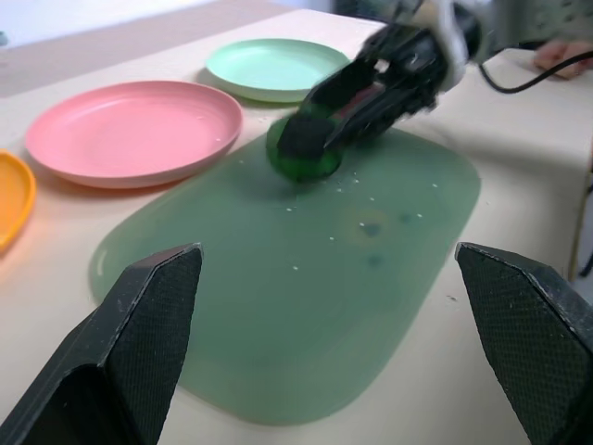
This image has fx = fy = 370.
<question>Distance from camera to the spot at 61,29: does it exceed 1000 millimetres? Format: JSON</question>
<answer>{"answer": false}</answer>
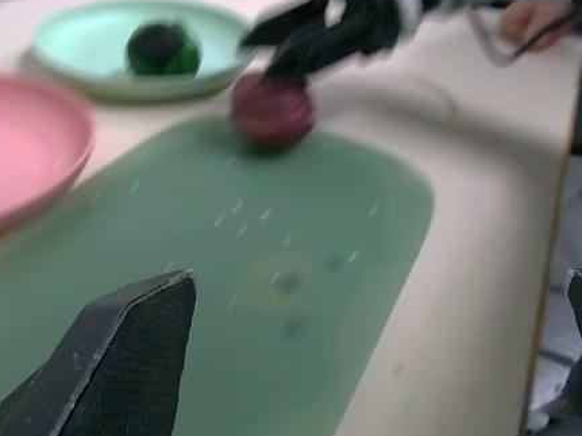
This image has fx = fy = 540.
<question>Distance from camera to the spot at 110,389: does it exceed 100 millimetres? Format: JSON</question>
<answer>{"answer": false}</answer>
